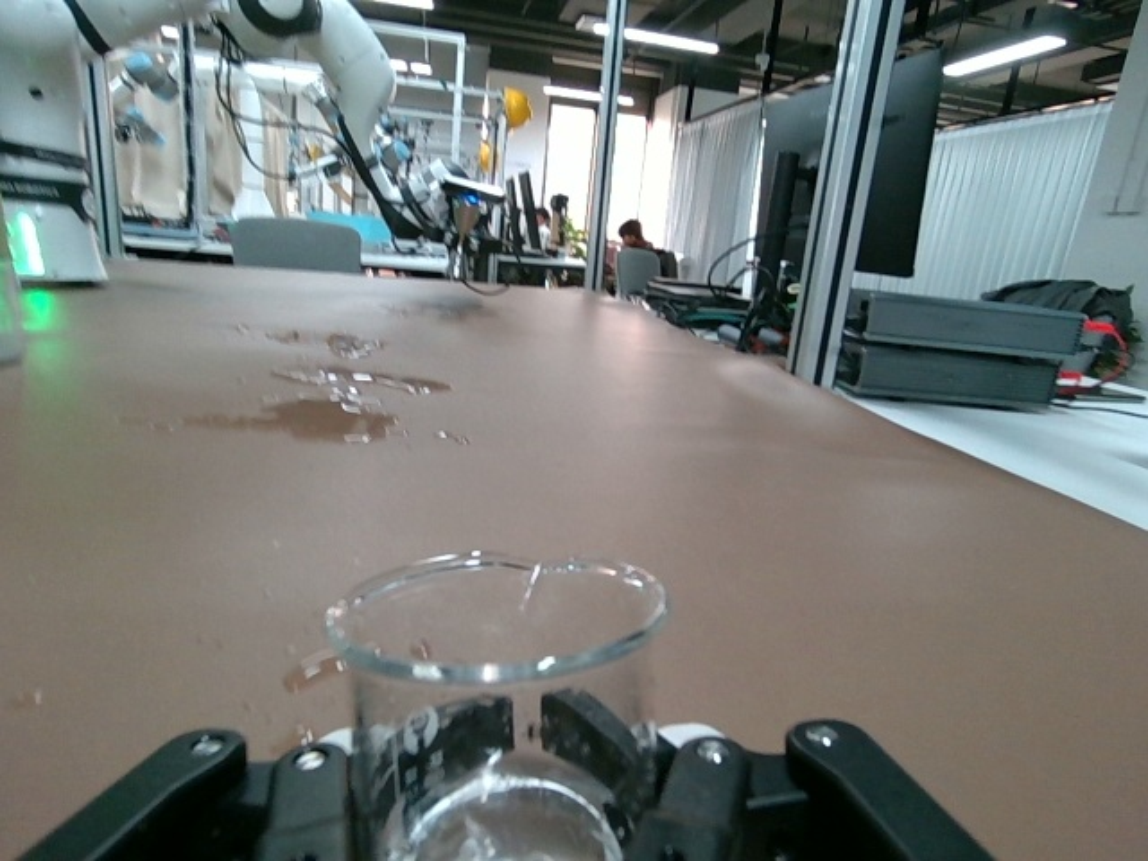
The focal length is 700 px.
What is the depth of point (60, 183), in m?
0.98
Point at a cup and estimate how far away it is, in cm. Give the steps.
Position in the image: (499, 668)
Edges: (356, 705), (650, 705)
Size in the image = 650 - 356 = 294 px
Real size ≈ 5.0 cm
Distance from the camera = focal length · real size / size in the image = 700 · 5.0 / 294 = 11.9 cm
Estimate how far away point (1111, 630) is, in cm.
29.8
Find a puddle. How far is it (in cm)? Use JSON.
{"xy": [341, 377], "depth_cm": 62.5}
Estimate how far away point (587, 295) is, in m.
1.71
